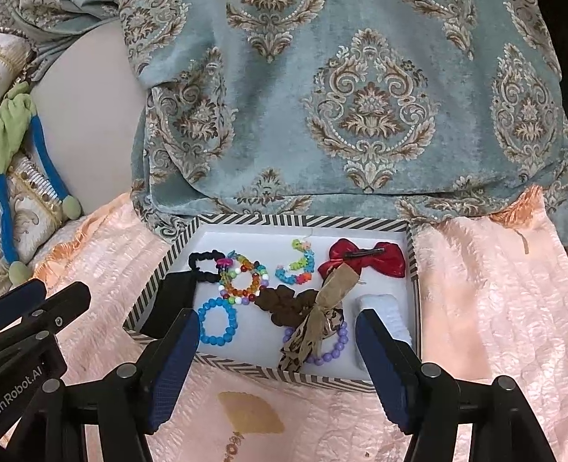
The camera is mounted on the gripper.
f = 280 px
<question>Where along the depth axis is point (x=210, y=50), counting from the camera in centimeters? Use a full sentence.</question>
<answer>Point (x=210, y=50) is at a depth of 42.8 centimeters.</answer>
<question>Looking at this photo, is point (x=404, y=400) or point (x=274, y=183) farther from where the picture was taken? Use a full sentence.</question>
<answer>Of point (x=404, y=400) and point (x=274, y=183), the one sitting further away is point (x=274, y=183).</answer>
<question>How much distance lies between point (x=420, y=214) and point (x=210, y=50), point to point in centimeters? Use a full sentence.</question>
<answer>Point (x=420, y=214) and point (x=210, y=50) are 46.0 centimeters apart.</answer>
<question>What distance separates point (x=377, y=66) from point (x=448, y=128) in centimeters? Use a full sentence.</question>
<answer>The direct distance between point (x=377, y=66) and point (x=448, y=128) works out to 14.6 centimeters.</answer>
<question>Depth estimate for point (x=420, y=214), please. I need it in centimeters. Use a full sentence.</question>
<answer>The range from the camera to point (x=420, y=214) is 38.4 centimeters.</answer>
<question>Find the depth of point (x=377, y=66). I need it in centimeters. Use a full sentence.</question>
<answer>The distance between the lens and point (x=377, y=66) is 37.0 centimeters.</answer>
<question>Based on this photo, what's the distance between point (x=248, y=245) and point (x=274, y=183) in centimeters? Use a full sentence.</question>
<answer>Point (x=248, y=245) and point (x=274, y=183) are 12.0 centimeters apart.</answer>
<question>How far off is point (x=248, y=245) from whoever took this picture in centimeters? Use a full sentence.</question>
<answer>The distance from the camera to point (x=248, y=245) is 41.8 centimeters.</answer>
